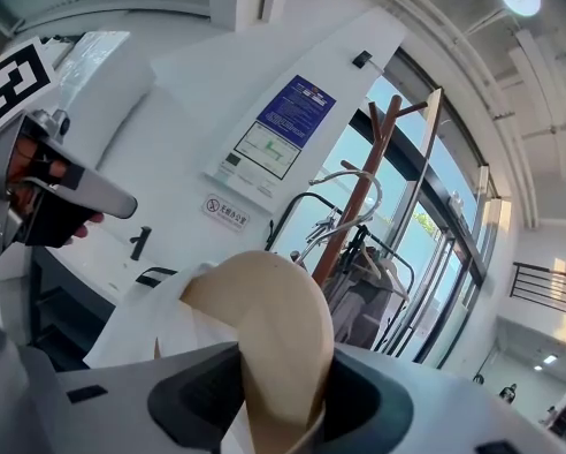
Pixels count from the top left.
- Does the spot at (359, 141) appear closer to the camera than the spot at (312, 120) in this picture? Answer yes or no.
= No.
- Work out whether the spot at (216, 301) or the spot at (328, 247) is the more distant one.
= spot at (328, 247)
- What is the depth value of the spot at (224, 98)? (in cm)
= 86.2
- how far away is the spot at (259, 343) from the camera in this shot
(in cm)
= 7.4
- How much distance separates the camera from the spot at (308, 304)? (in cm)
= 7.7
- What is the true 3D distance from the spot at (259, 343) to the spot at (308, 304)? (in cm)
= 3.2
